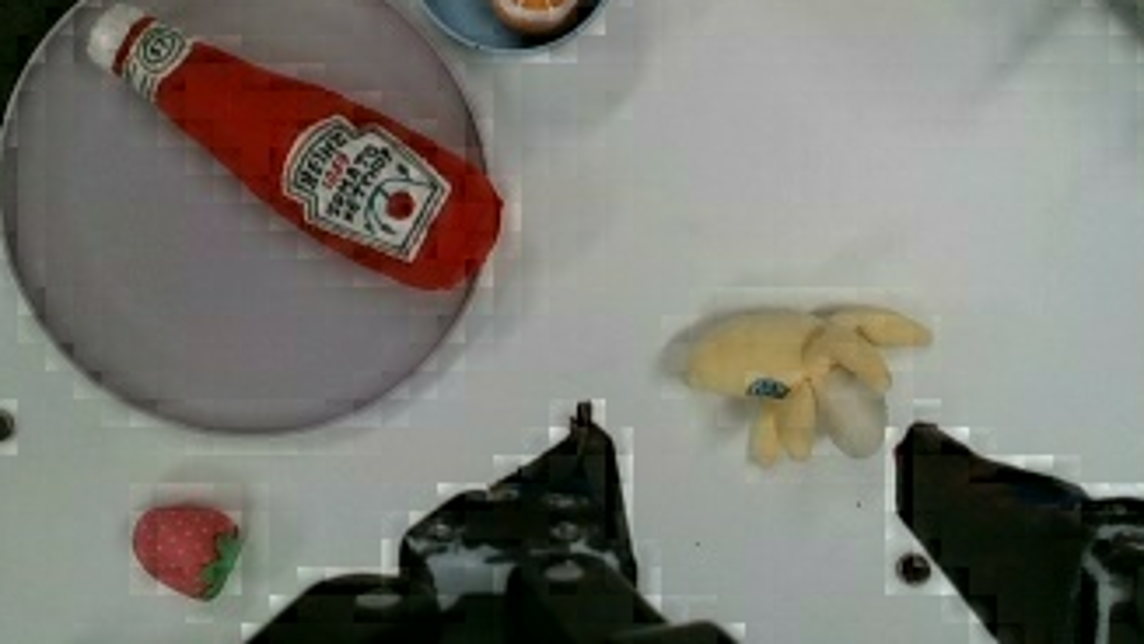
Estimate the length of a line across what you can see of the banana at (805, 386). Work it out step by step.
Actual size ≈ 10.2 cm
Opposite edges: (694, 386), (890, 386)
Size in the image = 890 − 694 = 196 px
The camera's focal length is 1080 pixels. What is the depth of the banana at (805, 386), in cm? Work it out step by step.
Depth = focal length × actual size / size in the image = 1080 × 10.2 / 196 = 56.2 cm
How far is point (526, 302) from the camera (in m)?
0.580
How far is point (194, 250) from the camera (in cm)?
58.5
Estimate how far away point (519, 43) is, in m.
0.565
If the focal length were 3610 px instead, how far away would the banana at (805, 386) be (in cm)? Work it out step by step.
Depth = focal length × actual size / size in the image = 3610 × 10.2 / 196 = 187.9 cm
